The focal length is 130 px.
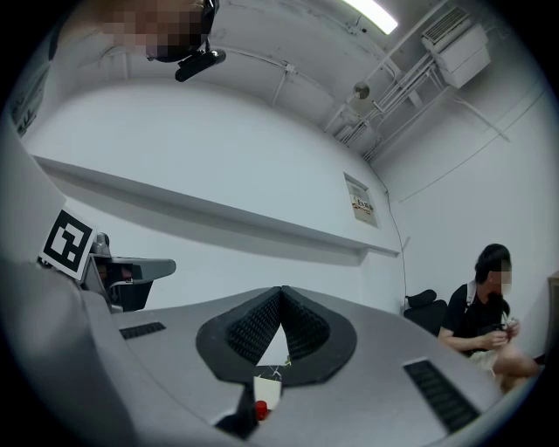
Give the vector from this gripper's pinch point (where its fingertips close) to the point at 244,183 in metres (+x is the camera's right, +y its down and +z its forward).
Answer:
(-0.185, -0.255, 0.561)

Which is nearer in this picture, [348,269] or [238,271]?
[238,271]

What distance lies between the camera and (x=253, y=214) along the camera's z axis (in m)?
0.640

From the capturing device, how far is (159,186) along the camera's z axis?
46.5 cm

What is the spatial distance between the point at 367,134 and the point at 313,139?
3.421ft

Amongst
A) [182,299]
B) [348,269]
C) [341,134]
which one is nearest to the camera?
[182,299]

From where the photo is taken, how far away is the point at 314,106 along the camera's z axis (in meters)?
1.362

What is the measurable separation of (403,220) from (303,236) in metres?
1.466

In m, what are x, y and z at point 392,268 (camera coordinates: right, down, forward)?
(1.175, 0.488, 1.096)

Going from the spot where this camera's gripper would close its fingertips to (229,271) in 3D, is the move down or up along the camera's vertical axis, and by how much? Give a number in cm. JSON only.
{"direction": "down", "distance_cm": 19.3}

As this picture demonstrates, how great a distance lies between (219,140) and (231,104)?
677 millimetres

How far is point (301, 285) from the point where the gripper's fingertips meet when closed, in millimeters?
739

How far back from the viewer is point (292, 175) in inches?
33.81

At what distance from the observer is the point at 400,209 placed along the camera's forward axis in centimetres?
136.4

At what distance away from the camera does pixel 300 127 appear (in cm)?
130.7

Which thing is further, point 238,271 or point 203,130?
point 203,130

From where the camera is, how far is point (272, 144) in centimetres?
92.1

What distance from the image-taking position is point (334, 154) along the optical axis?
4.444 ft

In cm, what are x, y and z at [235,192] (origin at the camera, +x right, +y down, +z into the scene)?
(-22.3, -14.6, 62.5)

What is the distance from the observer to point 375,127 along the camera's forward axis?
4.706ft

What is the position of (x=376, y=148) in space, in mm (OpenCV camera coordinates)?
(1508, -1158, 1659)

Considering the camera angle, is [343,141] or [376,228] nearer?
[376,228]

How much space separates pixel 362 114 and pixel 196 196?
212.7 centimetres

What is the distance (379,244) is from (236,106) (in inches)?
73.48

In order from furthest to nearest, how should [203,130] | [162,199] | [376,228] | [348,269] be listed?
[376,228], [348,269], [203,130], [162,199]

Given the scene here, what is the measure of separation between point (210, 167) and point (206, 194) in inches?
6.98

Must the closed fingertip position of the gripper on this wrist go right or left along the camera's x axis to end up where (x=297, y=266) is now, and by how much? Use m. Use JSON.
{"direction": "right", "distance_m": 0.112}
